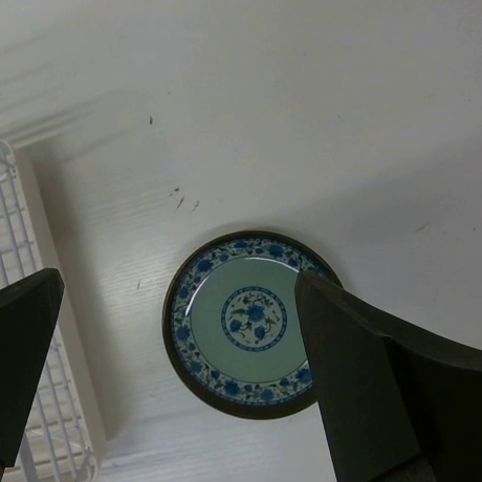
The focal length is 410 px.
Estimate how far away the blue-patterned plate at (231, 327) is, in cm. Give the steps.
True size ≈ 14.9 cm
Edge pixels: (226, 412), (265, 232)
Size in the image = √((265 − 226)² + (412 − 232)²) = 184 px
Depth = focal length × true size / size in the image = 410 × 14.9 / 184 = 33.2 cm
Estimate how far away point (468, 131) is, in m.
0.325
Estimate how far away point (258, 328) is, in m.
0.342
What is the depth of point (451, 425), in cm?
6.0
